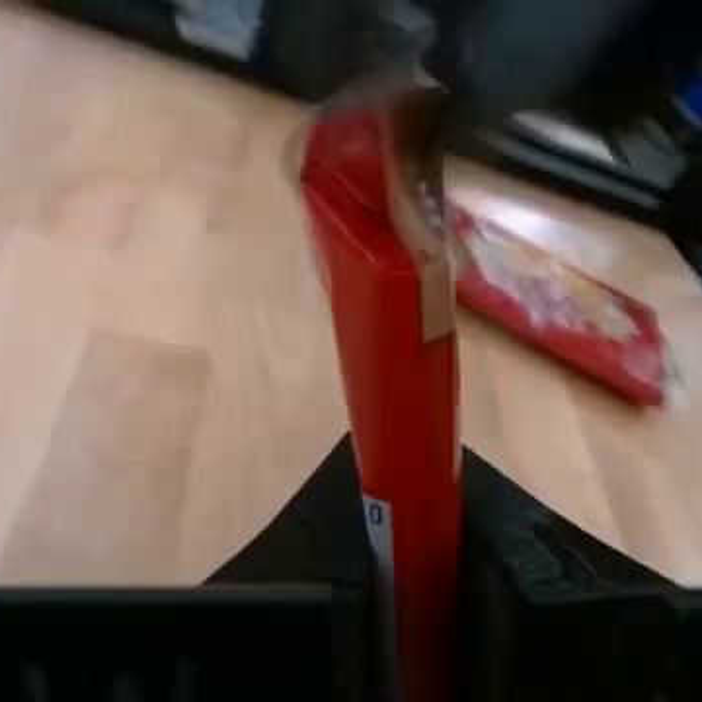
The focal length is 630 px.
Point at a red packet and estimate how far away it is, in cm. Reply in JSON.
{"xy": [576, 318], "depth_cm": 36.2}
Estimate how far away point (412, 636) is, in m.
0.074
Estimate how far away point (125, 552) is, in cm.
19.2
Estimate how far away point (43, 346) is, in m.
0.236
